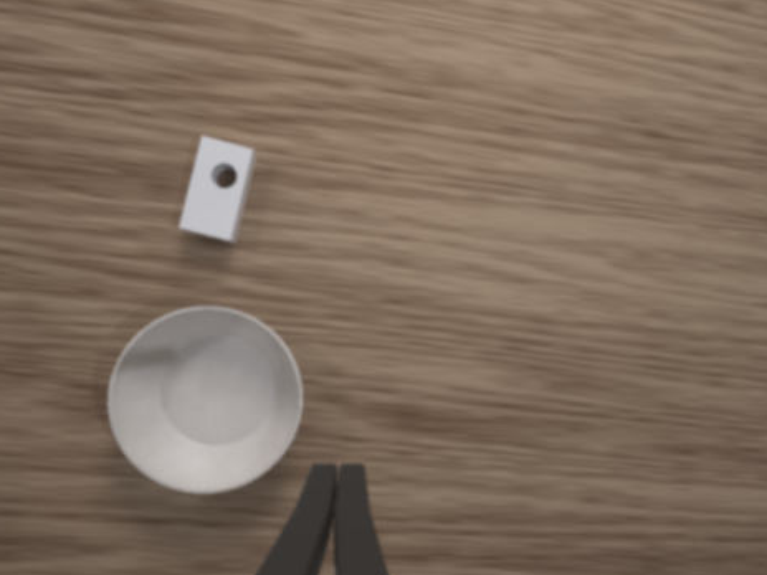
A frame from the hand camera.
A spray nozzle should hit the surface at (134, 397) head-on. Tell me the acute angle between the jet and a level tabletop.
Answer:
41 degrees
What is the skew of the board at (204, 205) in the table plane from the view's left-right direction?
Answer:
76 degrees
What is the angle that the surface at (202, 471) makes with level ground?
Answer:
52 degrees
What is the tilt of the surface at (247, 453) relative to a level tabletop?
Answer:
45 degrees
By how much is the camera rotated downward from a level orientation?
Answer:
83 degrees
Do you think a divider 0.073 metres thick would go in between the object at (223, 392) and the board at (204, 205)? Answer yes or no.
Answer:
no
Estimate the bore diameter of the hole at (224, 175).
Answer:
0.018 metres
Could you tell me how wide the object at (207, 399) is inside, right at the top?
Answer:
0.123 metres
